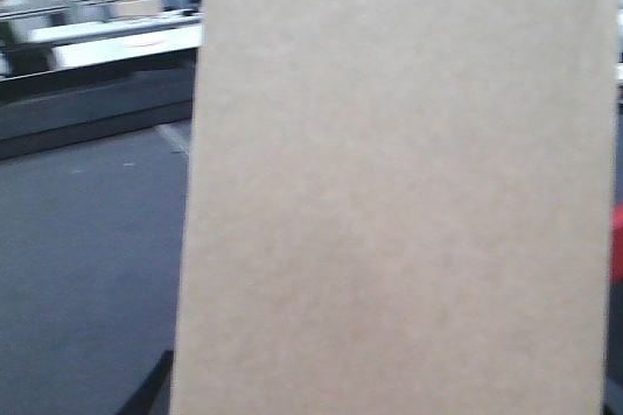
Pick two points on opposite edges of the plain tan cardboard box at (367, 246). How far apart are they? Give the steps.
Actual size ~ 5.6 cm
Edges: (185, 238), (608, 258)
Apparent size = sqrt((608 - 185)**2 + (258 - 238)**2) = 423 px
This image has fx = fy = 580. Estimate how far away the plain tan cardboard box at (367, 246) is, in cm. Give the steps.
Depth = focal length * actual size / apparent size = 580 * 5.6 / 423 = 7.7 cm
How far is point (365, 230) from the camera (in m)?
0.075
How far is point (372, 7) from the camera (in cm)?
7.7
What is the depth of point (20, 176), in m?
1.043
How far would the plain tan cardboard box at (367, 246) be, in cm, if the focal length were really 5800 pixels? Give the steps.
Depth = focal length * actual size / apparent size = 5800 * 5.6 / 423 = 76.8 cm
